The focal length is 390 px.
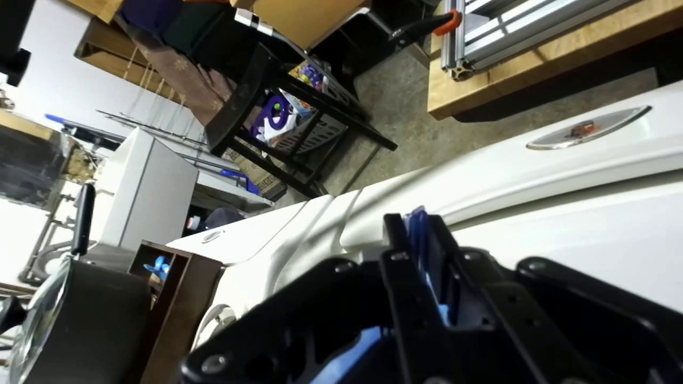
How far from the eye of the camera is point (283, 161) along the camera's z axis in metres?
2.458

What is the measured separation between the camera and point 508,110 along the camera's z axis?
59.5cm

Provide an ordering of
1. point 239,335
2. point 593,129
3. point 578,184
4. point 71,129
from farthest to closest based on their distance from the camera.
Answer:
point 71,129 → point 593,129 → point 578,184 → point 239,335

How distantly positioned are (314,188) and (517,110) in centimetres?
178.9

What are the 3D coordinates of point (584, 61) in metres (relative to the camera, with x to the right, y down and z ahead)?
(0.293, -0.164, 0.480)

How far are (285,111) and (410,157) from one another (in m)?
0.953

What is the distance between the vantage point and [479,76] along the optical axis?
21.93 inches

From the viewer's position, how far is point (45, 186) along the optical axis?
2.486 m

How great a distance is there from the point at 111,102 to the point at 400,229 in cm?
349.9

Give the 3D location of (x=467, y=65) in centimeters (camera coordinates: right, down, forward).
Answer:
(17.3, -18.3, 55.2)

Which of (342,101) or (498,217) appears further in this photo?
(342,101)

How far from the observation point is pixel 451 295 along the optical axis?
0.433ft

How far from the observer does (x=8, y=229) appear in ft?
7.313

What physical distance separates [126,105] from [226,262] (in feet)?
9.891

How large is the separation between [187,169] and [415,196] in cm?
220.7

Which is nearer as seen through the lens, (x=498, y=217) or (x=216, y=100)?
(x=498, y=217)

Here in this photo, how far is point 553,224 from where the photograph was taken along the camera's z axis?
0.279 metres

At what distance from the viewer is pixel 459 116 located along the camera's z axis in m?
0.624

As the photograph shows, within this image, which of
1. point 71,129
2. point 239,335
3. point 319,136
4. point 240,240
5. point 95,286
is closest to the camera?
point 239,335

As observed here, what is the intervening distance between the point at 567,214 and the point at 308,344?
243 mm

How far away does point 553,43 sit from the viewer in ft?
1.610

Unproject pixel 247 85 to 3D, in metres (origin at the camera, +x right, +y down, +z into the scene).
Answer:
(-0.449, -0.511, 1.820)

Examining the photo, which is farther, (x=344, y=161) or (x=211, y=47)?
(x=211, y=47)
